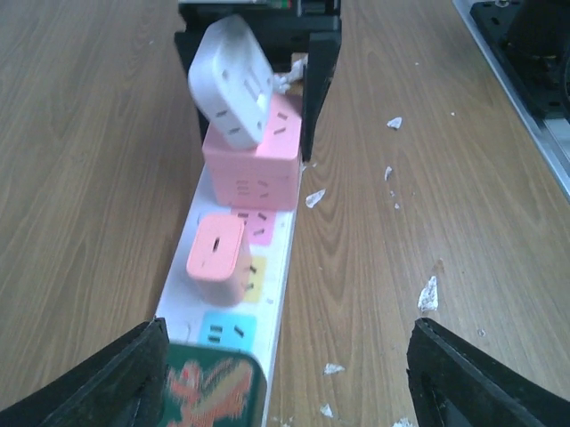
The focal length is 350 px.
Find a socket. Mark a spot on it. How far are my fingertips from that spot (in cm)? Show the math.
Where the fingertips would meet: at (286, 342), depth ≈ 9.5 cm
Socket: at (224, 329), depth ≈ 21.0 cm
Forward = object depth − fingertip depth = 21.0 − 9.5 = 11.5 cm
Right of the fingertips ≈ -3.6 cm
Down from the fingertips ≈ 3.3 cm
Straight-line distance = √(forward² + right² + down²) = √(11.5² + (-3.6)² + 3.3²) = 12.5 cm
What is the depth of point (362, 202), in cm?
29.3
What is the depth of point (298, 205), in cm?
29.5
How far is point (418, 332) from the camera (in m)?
0.089
